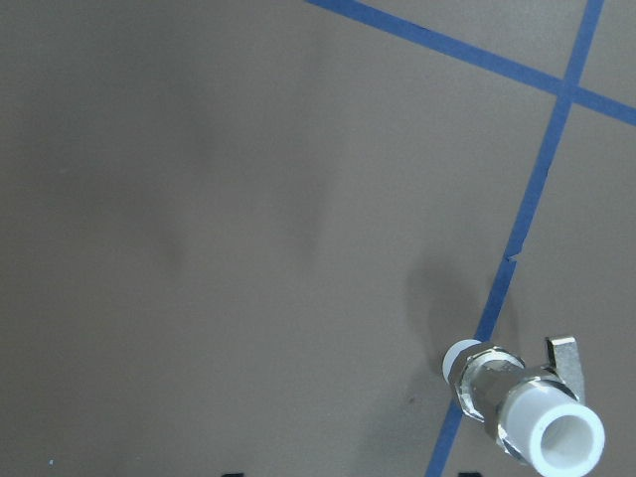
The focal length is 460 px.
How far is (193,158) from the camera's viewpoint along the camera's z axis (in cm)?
26.1

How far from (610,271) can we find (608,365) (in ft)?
0.195

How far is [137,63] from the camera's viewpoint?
254 millimetres

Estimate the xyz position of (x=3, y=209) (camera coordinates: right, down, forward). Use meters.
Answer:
(-0.174, -0.017, 0.255)

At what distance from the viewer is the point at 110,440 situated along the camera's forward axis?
10.58 inches

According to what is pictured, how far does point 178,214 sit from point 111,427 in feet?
0.429

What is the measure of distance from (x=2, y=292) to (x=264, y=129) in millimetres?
174

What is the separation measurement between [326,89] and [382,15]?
2.09 inches

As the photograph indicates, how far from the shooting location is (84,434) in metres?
0.267

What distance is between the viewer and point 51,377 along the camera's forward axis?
263 millimetres

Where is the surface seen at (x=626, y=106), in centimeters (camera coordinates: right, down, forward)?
(18.7, -8.1, 27.9)

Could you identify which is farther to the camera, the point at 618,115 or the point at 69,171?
the point at 618,115

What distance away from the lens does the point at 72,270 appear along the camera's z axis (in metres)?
0.260

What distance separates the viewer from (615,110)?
0.278 meters

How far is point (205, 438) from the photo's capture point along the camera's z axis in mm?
273

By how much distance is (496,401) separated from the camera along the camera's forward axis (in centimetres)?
21.4

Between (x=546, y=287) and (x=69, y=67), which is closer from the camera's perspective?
(x=69, y=67)

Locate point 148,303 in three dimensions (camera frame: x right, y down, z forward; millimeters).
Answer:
(-97, 36, 265)

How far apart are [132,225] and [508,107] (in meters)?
0.229

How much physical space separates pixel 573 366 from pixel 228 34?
25.5 centimetres

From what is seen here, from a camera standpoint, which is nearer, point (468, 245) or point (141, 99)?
point (141, 99)
